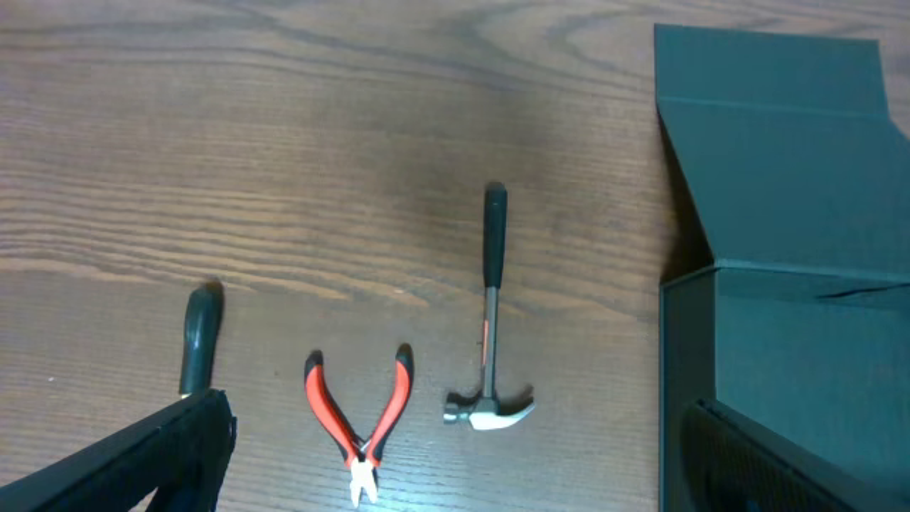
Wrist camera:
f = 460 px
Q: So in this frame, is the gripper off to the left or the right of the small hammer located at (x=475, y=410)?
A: left
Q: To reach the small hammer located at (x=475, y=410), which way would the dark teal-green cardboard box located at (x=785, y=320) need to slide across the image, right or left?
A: left
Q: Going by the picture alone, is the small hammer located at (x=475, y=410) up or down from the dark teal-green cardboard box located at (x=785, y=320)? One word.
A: down
